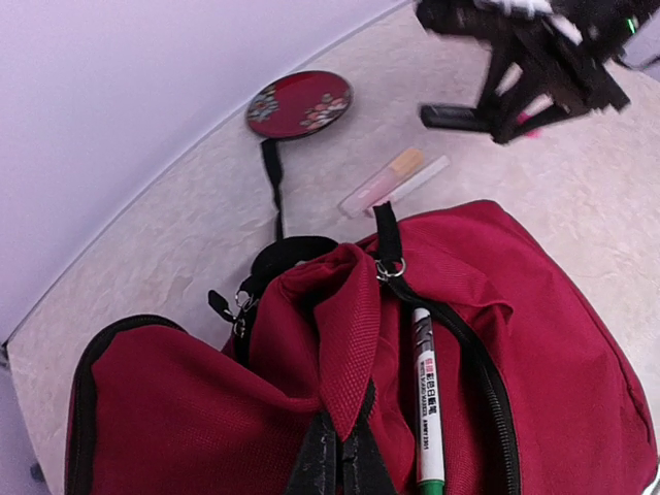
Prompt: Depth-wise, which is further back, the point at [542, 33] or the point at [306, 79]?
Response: the point at [306, 79]

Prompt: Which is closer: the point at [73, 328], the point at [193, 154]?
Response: the point at [73, 328]

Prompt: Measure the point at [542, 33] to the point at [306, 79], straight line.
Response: approx. 426 mm

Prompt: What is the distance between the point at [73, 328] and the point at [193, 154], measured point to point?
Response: approx. 314 mm

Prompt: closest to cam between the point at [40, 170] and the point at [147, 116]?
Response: the point at [40, 170]

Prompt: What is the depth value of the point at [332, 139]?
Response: approx. 468 mm

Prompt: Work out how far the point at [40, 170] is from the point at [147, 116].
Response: approx. 178 mm

